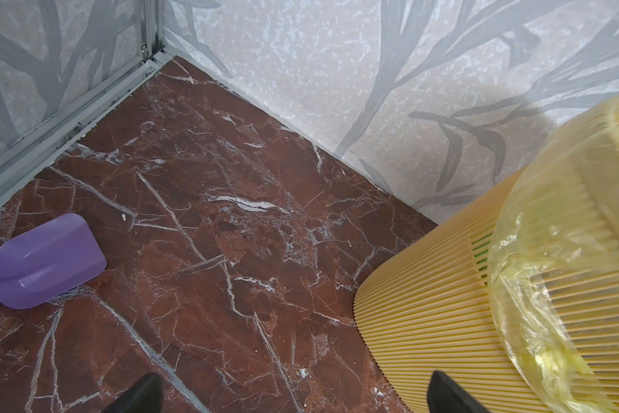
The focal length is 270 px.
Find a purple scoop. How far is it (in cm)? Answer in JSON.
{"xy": [51, 258], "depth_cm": 25.8}
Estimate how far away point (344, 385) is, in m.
0.345
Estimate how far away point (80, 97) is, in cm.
41.2
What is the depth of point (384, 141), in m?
0.502
